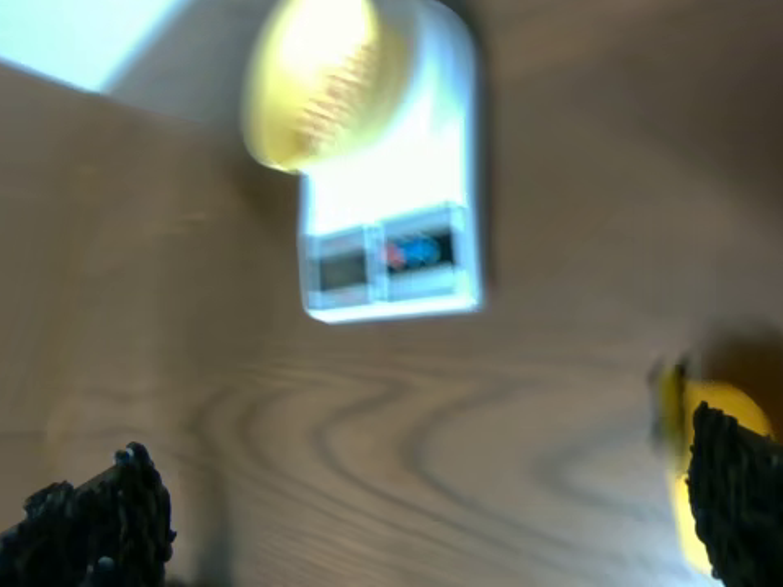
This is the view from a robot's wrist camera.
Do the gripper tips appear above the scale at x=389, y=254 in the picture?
No.
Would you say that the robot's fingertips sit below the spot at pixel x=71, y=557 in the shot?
No.
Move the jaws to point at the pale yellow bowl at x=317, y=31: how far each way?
About 2.5 inches to the left and 3.2 inches up.
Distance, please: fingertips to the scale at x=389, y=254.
Approximately 10.2 inches.
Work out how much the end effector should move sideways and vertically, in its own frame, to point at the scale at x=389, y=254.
The in-plane displacement from the gripper axis to the scale at x=389, y=254 amounts to 0.5 inches to the left and 2.0 inches down.
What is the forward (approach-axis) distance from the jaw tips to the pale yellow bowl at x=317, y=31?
I'd say 12.5 inches.
